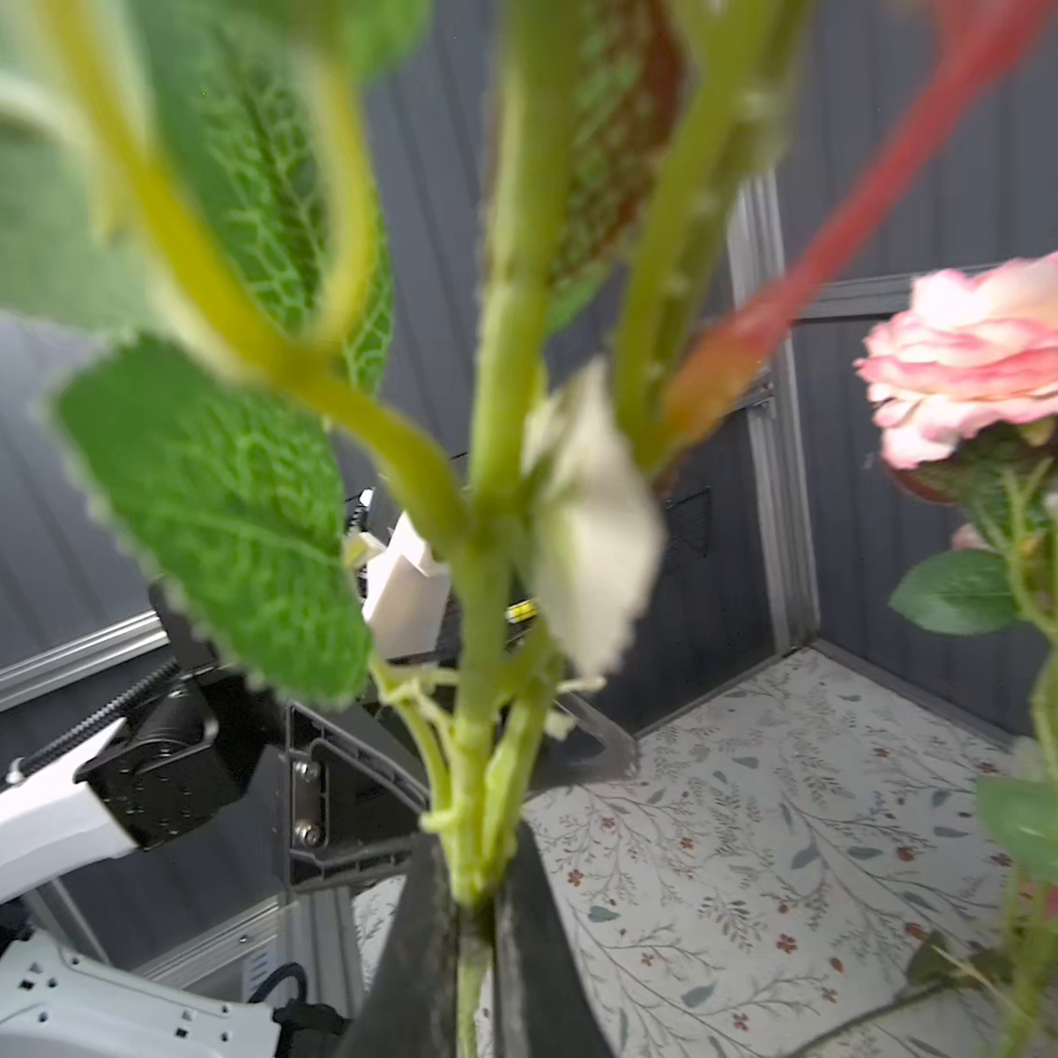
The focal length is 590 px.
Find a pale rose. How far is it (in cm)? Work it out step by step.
Position in the image: (1013, 343)
Edges: (999, 267), (1053, 414)
Span in the image = √((1053 - 999)² + (414 - 267)²) = 157 px
Physical span ≈ 4.3 cm
Depth = focal length × physical span / span in the image = 590 × 4.3 / 157 = 16.2 cm
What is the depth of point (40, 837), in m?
0.312
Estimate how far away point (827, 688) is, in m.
0.796
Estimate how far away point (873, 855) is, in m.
0.583
